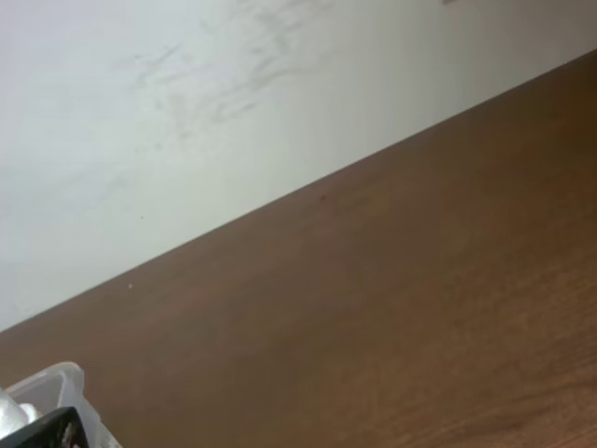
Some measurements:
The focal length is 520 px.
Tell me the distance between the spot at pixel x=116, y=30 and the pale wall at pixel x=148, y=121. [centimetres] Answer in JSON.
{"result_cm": 9.2}
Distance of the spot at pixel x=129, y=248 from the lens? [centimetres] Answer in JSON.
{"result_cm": 62.1}
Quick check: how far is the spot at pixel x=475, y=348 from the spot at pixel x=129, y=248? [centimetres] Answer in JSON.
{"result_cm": 44.2}
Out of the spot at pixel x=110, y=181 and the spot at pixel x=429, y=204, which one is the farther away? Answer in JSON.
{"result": "spot at pixel x=110, y=181"}
